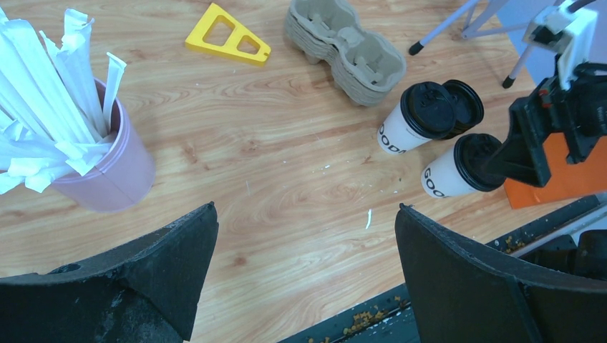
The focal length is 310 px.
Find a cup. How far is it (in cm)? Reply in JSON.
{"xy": [454, 176], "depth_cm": 45.8}
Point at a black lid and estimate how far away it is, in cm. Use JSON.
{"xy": [477, 146], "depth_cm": 44.3}
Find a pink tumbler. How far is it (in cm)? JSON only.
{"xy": [114, 186], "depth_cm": 32.4}
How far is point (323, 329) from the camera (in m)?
0.433
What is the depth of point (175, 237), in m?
0.100
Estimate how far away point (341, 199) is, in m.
0.492
